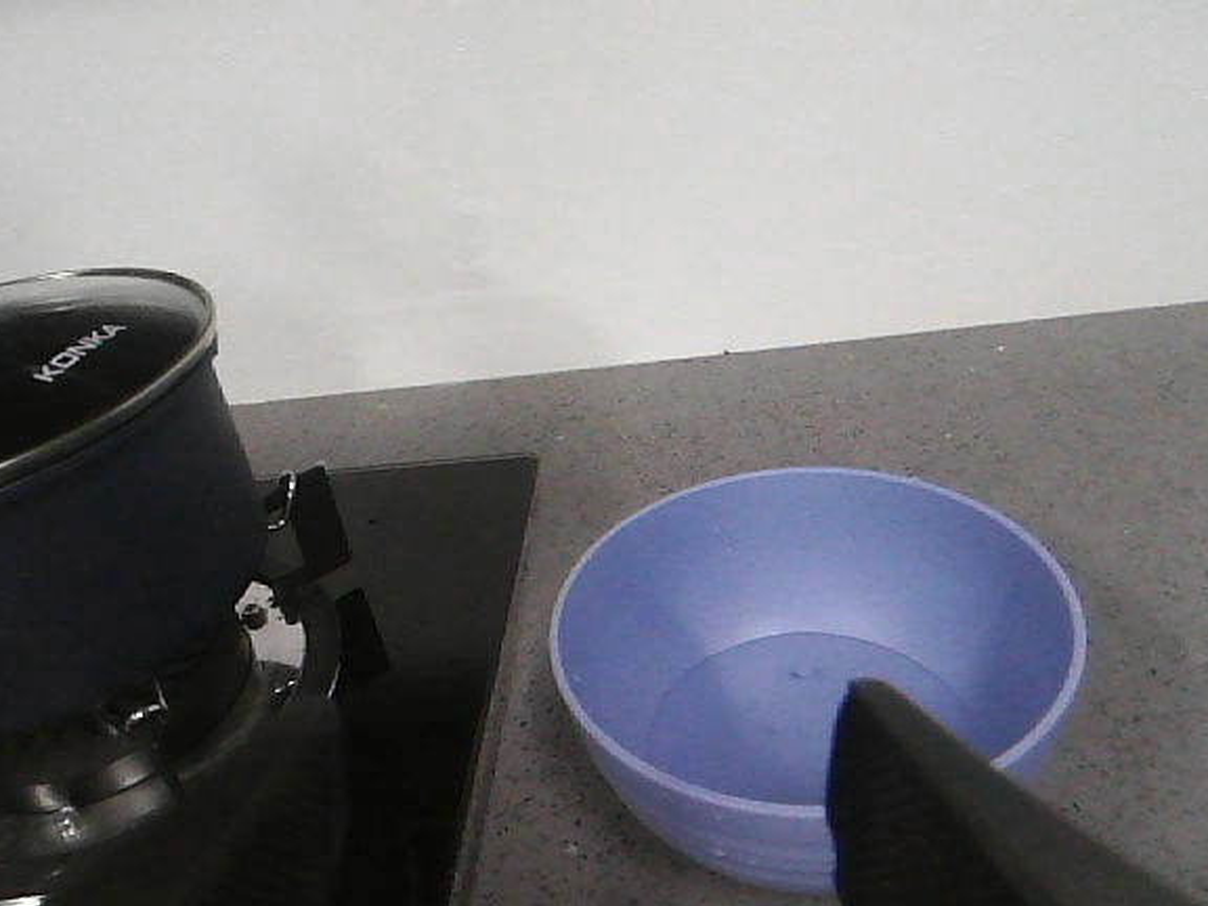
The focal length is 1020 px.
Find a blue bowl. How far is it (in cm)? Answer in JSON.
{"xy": [716, 628], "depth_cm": 37.3}
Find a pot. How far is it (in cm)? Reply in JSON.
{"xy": [91, 514], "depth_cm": 29.1}
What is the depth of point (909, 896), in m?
0.094
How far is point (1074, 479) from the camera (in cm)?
45.1
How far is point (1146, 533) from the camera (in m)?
0.414
